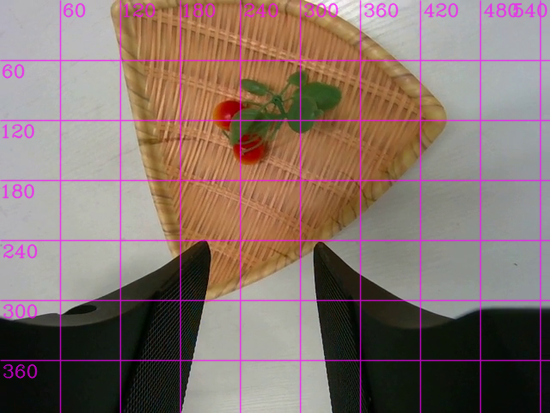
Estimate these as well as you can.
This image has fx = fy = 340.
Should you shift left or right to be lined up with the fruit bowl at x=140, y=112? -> left
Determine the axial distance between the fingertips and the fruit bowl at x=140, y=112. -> 13.9 cm
